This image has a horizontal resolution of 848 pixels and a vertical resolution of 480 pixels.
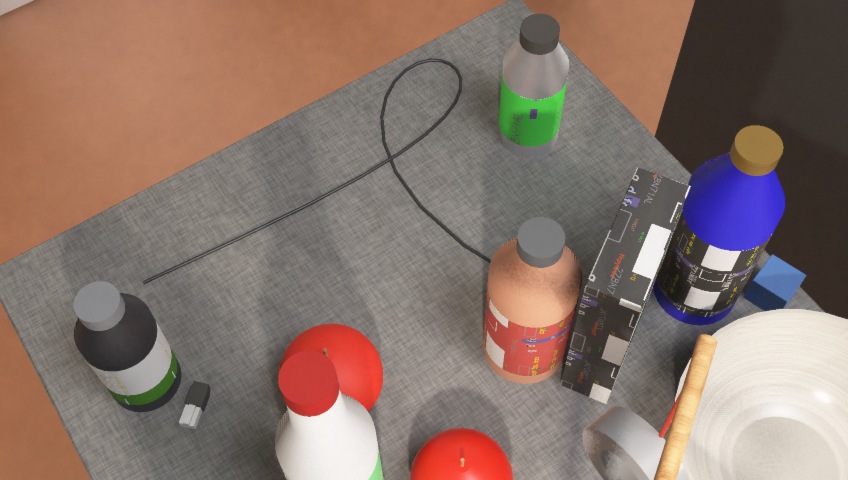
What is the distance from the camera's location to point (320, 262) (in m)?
0.828

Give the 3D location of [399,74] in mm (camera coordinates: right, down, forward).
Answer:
(-22, -148, 922)

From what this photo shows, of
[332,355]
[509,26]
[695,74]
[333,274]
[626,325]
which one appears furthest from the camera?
[695,74]

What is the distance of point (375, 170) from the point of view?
0.873 meters

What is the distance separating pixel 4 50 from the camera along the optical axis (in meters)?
2.093

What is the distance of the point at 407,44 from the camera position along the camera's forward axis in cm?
208.3

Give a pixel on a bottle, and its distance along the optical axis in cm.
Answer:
[323, 425], 55.0 cm

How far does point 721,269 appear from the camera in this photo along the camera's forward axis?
71.8 centimetres

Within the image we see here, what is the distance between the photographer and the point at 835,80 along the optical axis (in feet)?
3.523

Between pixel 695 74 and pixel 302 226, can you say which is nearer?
pixel 302 226

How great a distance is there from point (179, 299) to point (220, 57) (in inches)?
52.95

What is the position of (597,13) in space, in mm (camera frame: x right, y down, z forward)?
(357, -467, 2117)

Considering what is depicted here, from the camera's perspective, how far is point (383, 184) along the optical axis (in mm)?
866

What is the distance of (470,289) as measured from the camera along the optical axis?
0.814 meters

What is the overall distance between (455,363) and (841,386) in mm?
280

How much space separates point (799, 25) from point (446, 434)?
646 mm

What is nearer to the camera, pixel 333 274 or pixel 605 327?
pixel 605 327

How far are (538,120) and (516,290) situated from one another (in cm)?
21.2
